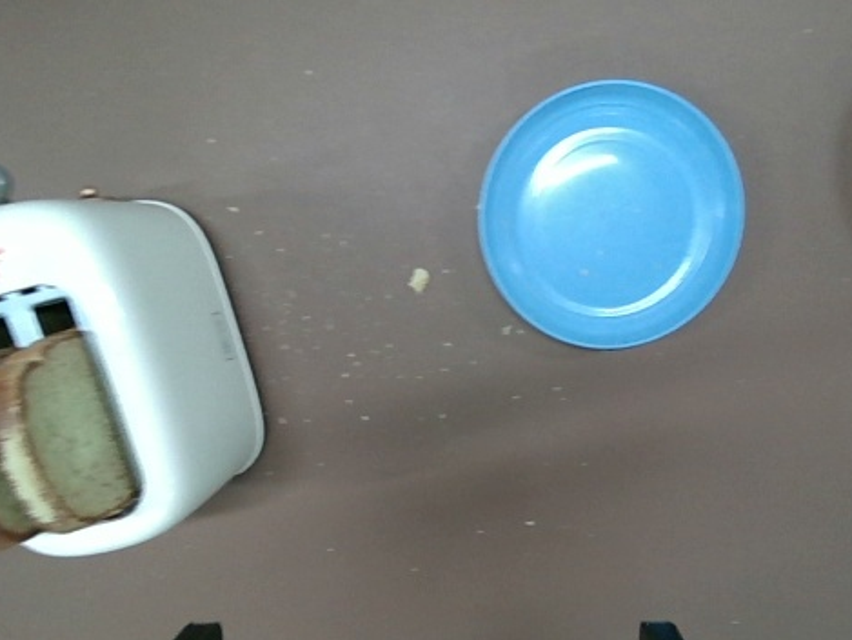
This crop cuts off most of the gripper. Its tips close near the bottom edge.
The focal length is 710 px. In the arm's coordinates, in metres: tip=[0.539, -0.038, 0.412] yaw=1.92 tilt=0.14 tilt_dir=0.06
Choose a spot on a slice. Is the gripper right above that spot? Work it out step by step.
Slice: pixel (49, 410)
Where the gripper would land: (486, 333)
Error right in the image: about -0.233 m
Error up in the image: about -0.005 m
Image right, in the arm's axes = (cos(yaw), sin(yaw)) = (cos(1.92), sin(1.92)) = (-0.342, 0.940)
Image up, in the arm's axes = (-sin(yaw), cos(yaw)) = (-0.940, -0.342)
Move = error right * image right + error up * image up = -0.233 * (-0.342, 0.940) + (-0.005) * (-0.940, -0.342) = (0.084, -0.217) m
Goal = tip + move = (0.539, -0.038) + (0.084, -0.217) = (0.623, -0.255) m
Length of the move = sqrt(0.084^2 + (-0.217)^2) = 0.233 m
Lined up (within 0.02 m)? 0.233 >= 0.02, so no
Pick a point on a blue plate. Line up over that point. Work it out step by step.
Blue plate: pixel (611, 195)
Where the gripper would land: (486, 333)
Error right in the image: about 0.098 m
Error up in the image: about 0.107 m
Image right, in the arm's axes = (cos(yaw), sin(yaw)) = (cos(1.92), sin(1.92)) = (-0.342, 0.940)
Image up, in the arm's axes = (-sin(yaw), cos(yaw)) = (-0.940, -0.342)
Move = error right * image right + error up * image up = 0.098 * (-0.342, 0.940) + 0.107 * (-0.940, -0.342) = (-0.134, 0.056) m
Goal = tip + move = (0.539, -0.038) + (-0.134, 0.056) = (0.405, 0.018) m
Length of the move = sqrt((-0.134)^2 + 0.056^2) = 0.145 m
Lined up before the move (within 0.02 m)? 0.145 >= 0.02, so no
